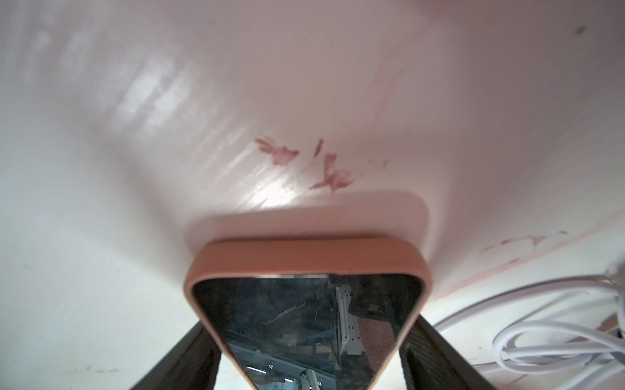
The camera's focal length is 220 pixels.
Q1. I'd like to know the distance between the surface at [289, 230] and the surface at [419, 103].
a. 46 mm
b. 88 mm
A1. a

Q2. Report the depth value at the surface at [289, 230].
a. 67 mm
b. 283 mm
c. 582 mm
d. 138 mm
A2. a

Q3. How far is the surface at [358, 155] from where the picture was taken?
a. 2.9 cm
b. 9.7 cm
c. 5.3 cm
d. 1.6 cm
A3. c

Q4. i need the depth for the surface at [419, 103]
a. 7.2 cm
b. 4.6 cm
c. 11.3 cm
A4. b

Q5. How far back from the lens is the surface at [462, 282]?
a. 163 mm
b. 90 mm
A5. b

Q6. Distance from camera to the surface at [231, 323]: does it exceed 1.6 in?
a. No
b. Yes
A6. b

